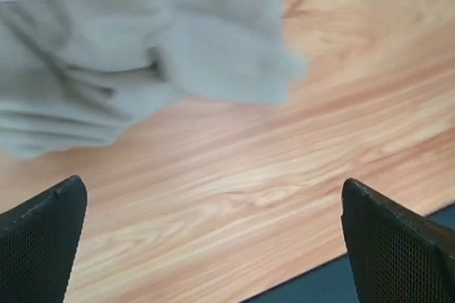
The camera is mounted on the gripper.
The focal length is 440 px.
Query: Could you tell me how far to the left or right the cloth located at column 39, row 0 is from the fingers? Say it as you would aloud.
Result: left: ten centimetres
Query: How far is it, along the gripper's heading, from the fingertips to the cloth located at column 39, row 0? Say it as you would aloud.
Result: fourteen centimetres
